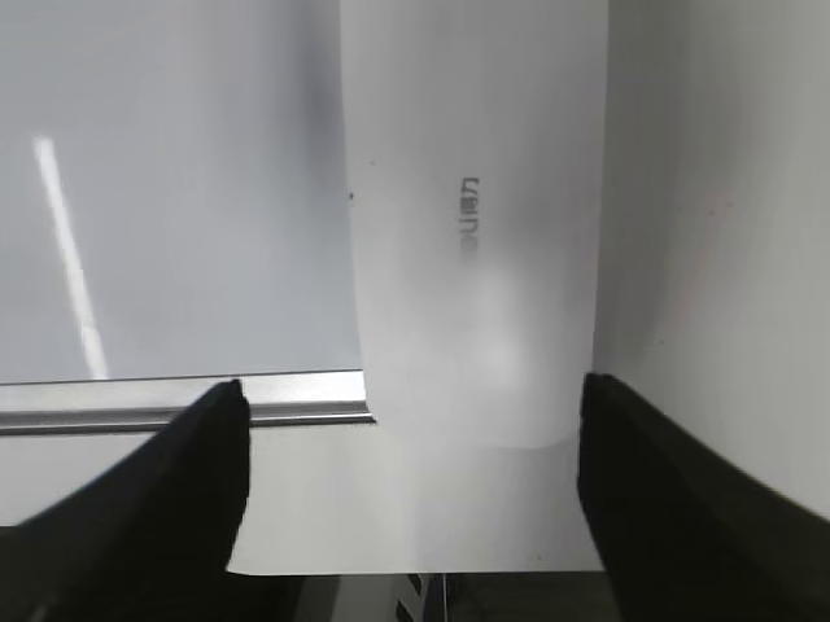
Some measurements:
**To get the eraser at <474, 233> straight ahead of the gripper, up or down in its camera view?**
up

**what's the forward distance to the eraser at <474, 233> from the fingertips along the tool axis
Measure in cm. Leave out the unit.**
5

